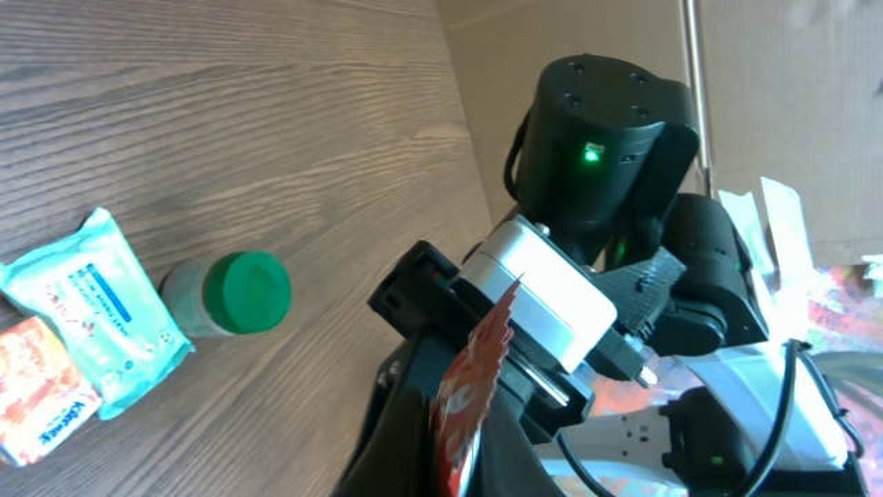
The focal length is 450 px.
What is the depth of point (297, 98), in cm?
53.4
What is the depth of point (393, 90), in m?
0.733
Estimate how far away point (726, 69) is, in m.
0.833
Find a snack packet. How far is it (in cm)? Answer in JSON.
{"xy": [77, 282], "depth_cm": 29.8}
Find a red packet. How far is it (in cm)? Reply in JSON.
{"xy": [461, 405], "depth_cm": 7.2}
